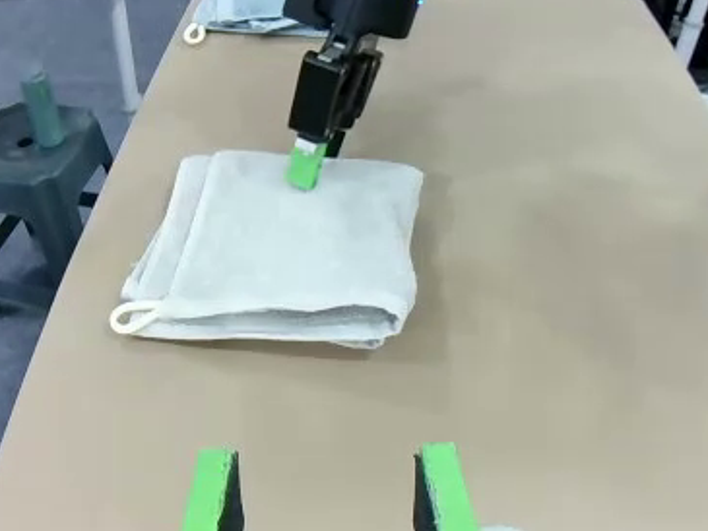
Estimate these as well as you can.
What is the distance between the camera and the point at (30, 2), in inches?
The point at (30, 2) sits about 105.9 in away.
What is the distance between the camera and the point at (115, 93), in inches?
The point at (115, 93) sits about 87.0 in away.
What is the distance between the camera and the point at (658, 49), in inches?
The point at (658, 49) sits about 31.4 in away.
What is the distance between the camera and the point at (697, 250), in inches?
The point at (697, 250) sits about 21.8 in away.
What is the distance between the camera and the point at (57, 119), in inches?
The point at (57, 119) sits about 52.1 in away.
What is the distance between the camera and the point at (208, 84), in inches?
The point at (208, 84) sits about 26.5 in away.
